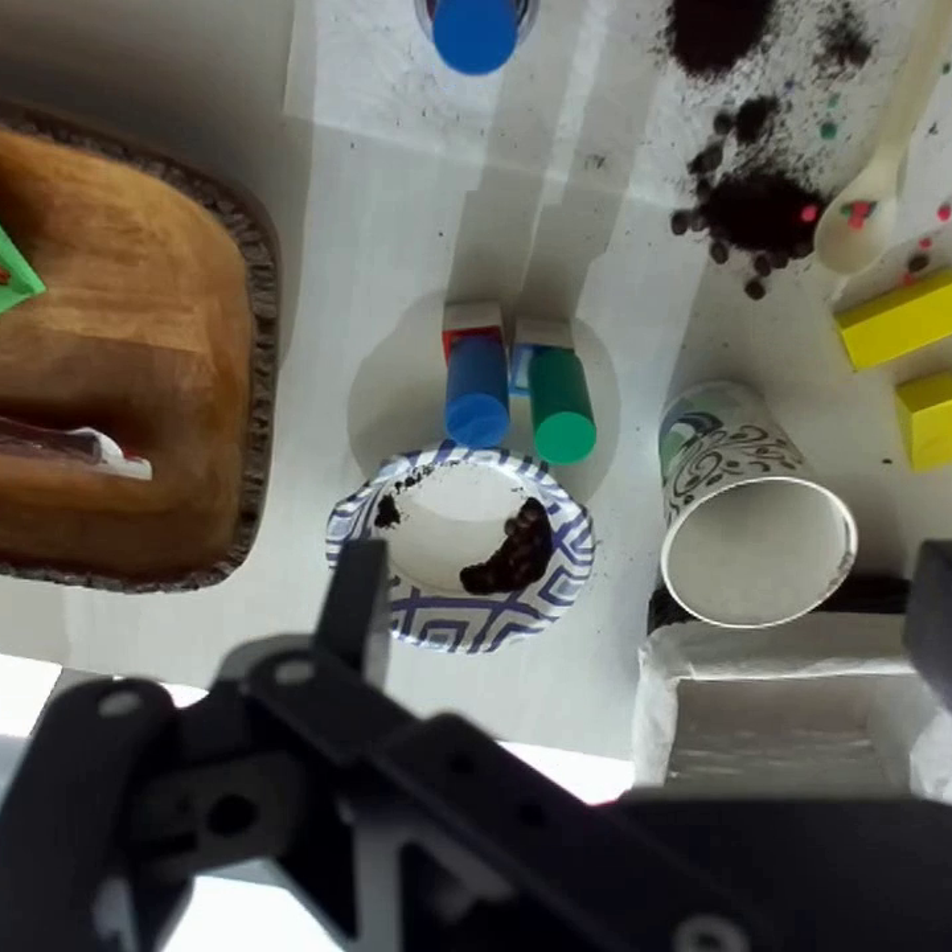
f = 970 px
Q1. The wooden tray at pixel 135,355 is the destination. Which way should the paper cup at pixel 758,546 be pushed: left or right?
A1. Left.

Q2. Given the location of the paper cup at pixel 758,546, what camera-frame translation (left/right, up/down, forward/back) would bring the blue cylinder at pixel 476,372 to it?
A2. Right 14 cm, down 8 cm, forward 3 cm.

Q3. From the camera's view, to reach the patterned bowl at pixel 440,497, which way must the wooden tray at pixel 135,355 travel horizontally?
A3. Right.

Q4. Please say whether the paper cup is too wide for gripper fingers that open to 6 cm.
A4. Yes.

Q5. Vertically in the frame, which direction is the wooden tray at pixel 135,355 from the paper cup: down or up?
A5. Up.

